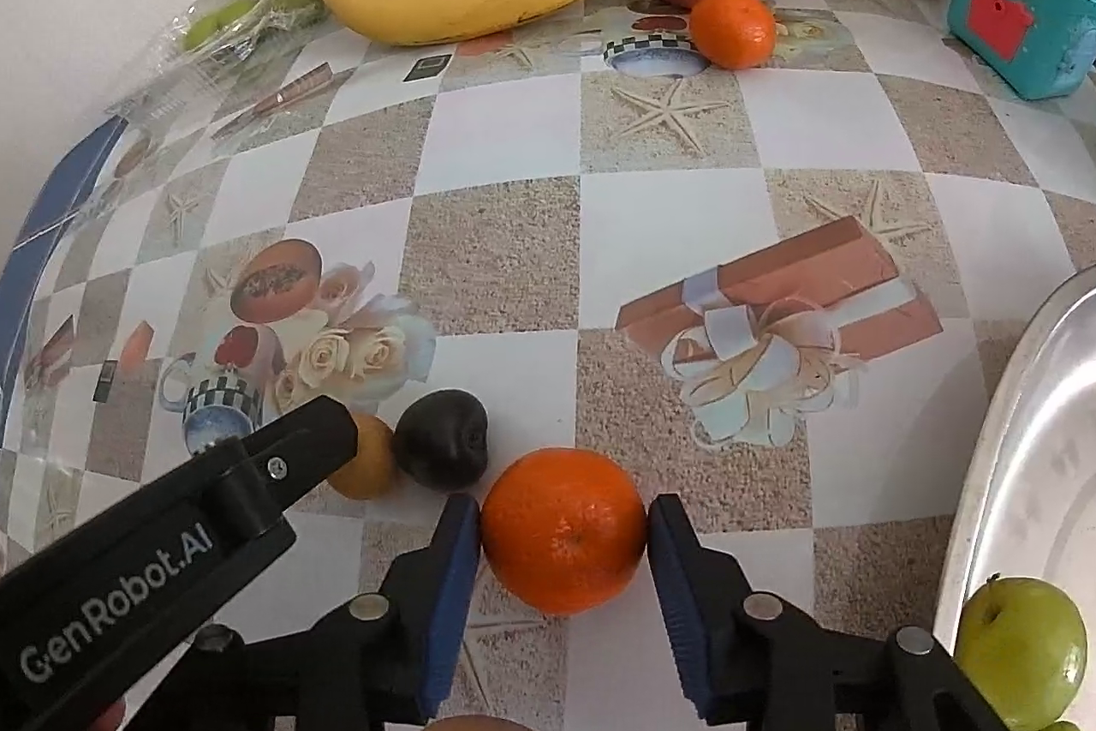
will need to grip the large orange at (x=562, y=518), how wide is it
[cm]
3.8 cm.
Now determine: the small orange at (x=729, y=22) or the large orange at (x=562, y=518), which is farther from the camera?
The small orange.
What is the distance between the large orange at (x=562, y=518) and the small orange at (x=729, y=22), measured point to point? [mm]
188 mm.
